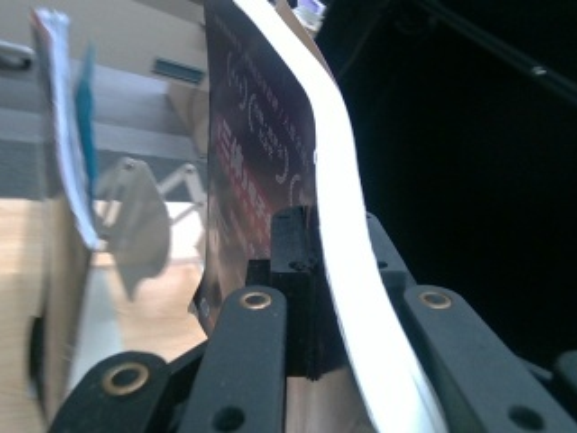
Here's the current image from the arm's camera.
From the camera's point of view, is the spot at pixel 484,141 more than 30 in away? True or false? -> True
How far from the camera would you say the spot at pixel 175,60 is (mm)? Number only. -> 1553
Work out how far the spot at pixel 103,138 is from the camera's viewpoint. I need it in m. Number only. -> 1.670
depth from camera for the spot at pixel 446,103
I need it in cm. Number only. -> 143.4
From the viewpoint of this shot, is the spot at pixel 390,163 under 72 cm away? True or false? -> False
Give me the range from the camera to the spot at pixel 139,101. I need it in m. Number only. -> 2.032
